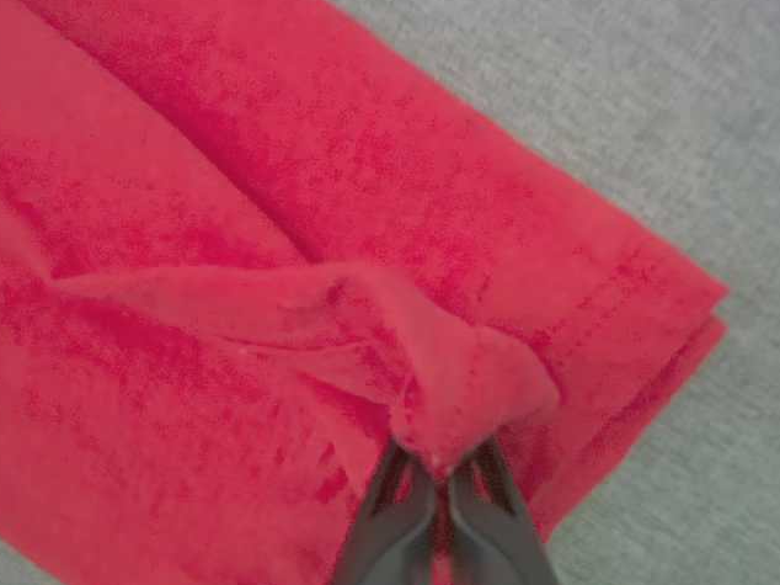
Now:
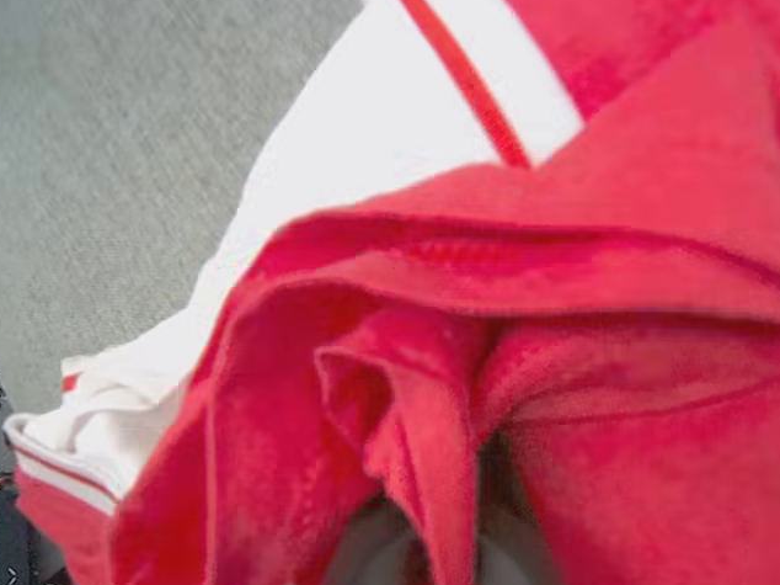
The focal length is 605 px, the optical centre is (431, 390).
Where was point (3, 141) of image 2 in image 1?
out of view
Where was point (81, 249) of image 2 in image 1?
out of view
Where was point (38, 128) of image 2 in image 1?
out of view
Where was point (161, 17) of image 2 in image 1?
out of view
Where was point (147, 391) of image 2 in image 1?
out of view
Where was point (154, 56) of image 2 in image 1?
out of view
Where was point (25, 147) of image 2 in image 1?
out of view
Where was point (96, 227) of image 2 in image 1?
out of view
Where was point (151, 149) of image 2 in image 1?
out of view
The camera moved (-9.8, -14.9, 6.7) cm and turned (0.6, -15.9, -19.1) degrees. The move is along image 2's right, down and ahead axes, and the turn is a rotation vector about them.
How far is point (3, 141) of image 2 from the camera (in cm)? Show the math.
Same point in image 1: out of view, so can't triangulate
Estimated depth ≈ 16.3 cm
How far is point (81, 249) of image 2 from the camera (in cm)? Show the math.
Same point in image 1: out of view, so can't triangulate
Estimated depth ≈ 15.0 cm
